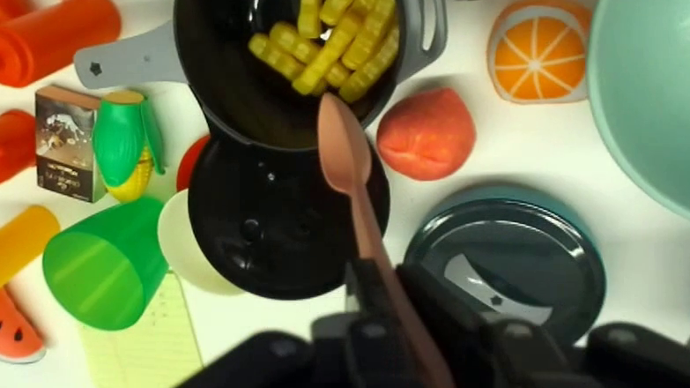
Operator: Which is the more faraway one, the surface at (349, 82) or the surface at (358, 372)?
Robot: The surface at (349, 82)
Operator: How far does the surface at (191, 309) lie from the point of view of this shot?
Robot: 49.7 cm
Operator: For this image, determine the depth of the surface at (649, 288).
Robot: 40.4 cm
Operator: depth from camera for the surface at (494, 14)
Robot: 35.8 cm
Operator: When you look at this picture and think about how far things are from the camera, which would you say is nearer, the surface at (278, 30) or the surface at (375, 350)?
Robot: The surface at (375, 350)
Operator: Compute the norm of the vector from the surface at (375, 350) to the surface at (191, 309).
Robot: 40.2 cm
Operator: Please determine how far apart the surface at (349, 82) and the surface at (494, 14) are.
Robot: 8.3 cm
